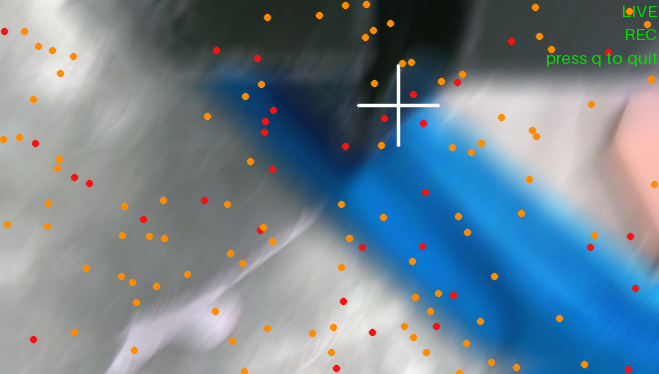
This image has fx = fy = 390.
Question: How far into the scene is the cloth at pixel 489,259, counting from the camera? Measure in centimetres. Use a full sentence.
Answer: The z-distance from the camera to the cloth at pixel 489,259 is 14.5cm.

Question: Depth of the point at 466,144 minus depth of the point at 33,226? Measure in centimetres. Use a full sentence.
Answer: The camera's distance to the point at 466,144 is greater than its distance to the point at 33,226 by 7.2cm.

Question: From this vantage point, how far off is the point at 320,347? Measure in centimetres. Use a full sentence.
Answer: Measured from the camera, the point at 320,347 is 12.4cm away.

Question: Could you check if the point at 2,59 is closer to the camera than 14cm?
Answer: Yes.

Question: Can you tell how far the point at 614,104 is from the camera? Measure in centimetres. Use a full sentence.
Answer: Relative to the camera, the point at 614,104 sits at a depth of 46.4cm.

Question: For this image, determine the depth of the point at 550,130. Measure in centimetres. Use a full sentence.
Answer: Looking through the camera, the point at 550,130 is about 30.6cm away.

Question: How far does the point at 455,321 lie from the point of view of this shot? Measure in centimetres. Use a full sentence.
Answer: The camera sees the point at 455,321 at a depth of 15.3cm.

